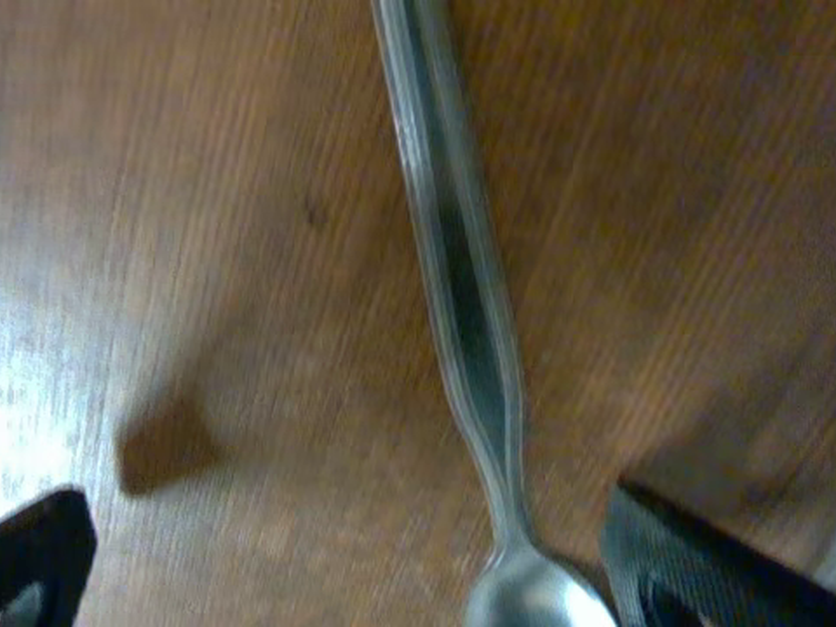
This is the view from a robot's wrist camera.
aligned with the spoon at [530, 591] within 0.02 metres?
No

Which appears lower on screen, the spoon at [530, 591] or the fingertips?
The spoon at [530, 591]

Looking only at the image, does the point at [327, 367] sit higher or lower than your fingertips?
Higher

